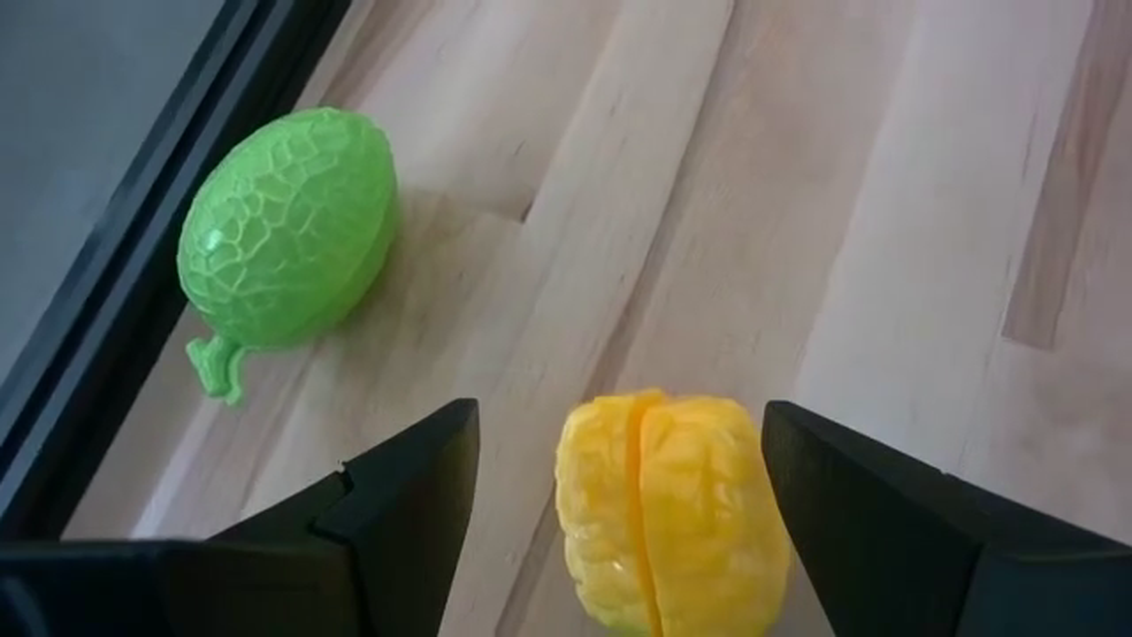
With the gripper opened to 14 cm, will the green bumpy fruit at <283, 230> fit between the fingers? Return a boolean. true
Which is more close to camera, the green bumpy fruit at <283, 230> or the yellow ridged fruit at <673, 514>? the yellow ridged fruit
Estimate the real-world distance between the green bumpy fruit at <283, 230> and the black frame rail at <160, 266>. 6.9 cm
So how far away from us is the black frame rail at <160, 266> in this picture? 17.4 cm
